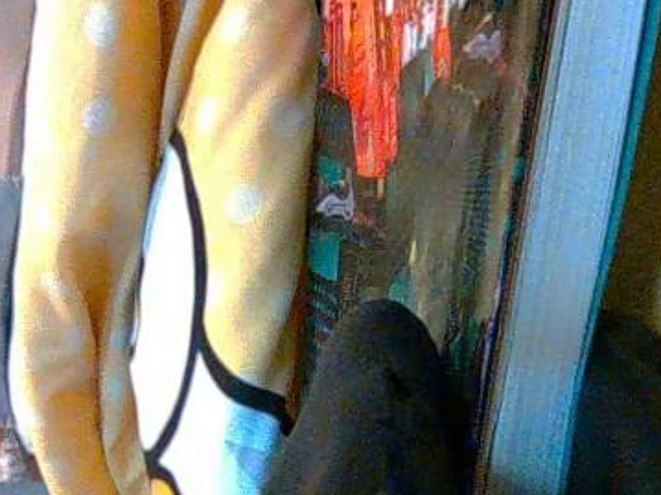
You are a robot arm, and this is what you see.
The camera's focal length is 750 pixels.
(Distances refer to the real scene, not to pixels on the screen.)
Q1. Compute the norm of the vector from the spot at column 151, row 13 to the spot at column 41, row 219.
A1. 7.9 centimetres.

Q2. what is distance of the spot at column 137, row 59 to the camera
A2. 24.5 centimetres.

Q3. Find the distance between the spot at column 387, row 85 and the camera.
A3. 14.6 centimetres.

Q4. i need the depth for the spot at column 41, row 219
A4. 26.6 centimetres.

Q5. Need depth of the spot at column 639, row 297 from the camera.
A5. 9.7 centimetres.

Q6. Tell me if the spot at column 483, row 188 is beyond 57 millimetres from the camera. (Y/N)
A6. Y.

